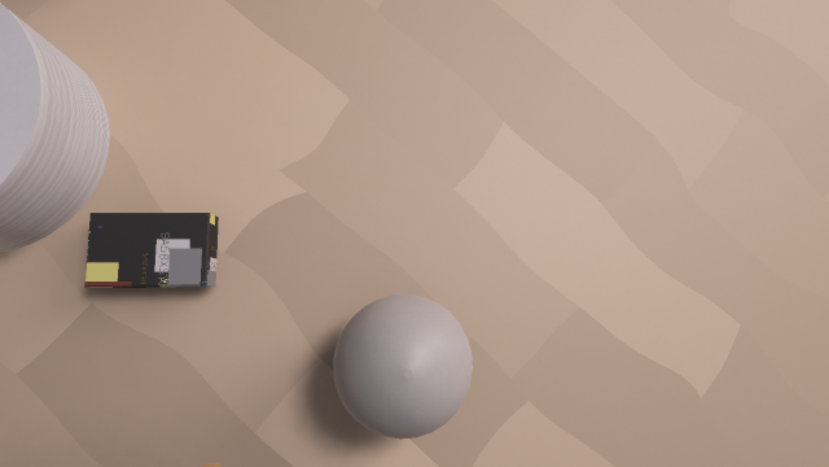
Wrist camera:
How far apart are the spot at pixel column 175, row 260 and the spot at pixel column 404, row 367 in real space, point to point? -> 4.5 in.
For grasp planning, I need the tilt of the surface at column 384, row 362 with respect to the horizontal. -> 21°.
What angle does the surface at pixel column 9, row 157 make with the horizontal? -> 0°.
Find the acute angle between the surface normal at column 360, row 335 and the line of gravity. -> 51°.
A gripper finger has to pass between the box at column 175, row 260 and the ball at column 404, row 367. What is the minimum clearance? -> 2.5 in.
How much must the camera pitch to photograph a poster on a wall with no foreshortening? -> 80°.
